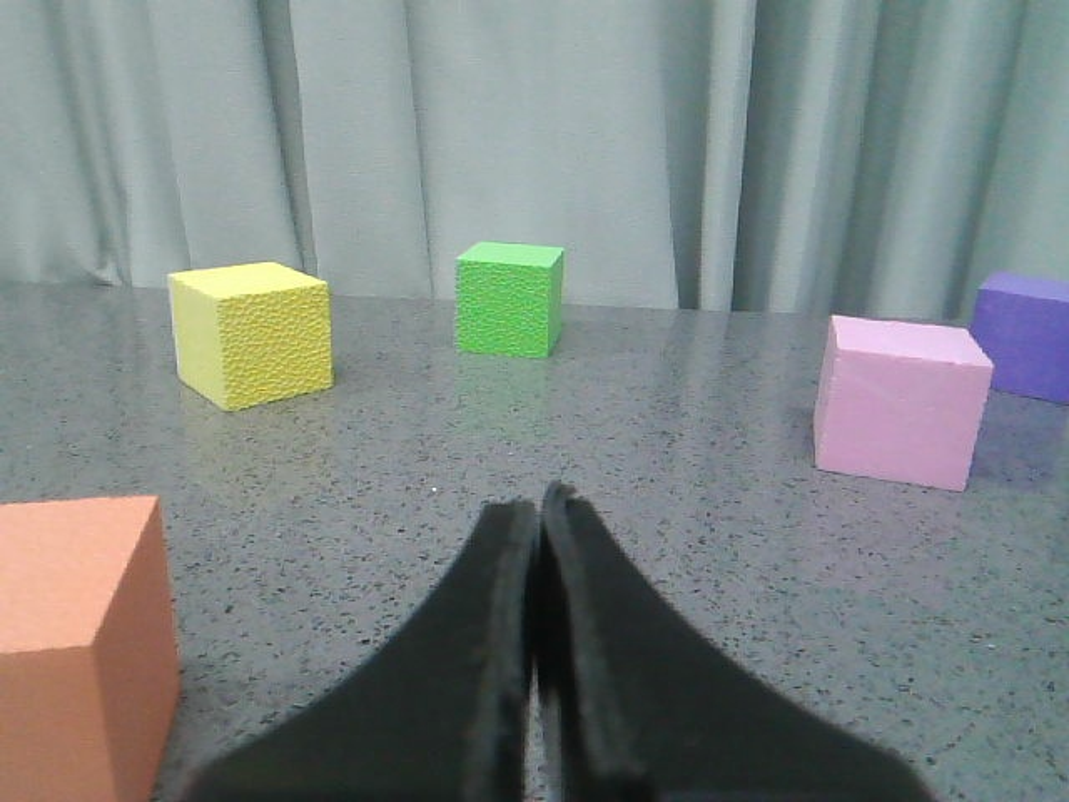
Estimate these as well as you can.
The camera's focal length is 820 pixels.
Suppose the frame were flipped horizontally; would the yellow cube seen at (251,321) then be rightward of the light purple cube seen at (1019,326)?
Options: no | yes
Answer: yes
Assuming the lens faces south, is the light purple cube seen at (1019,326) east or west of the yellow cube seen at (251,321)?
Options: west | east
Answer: west
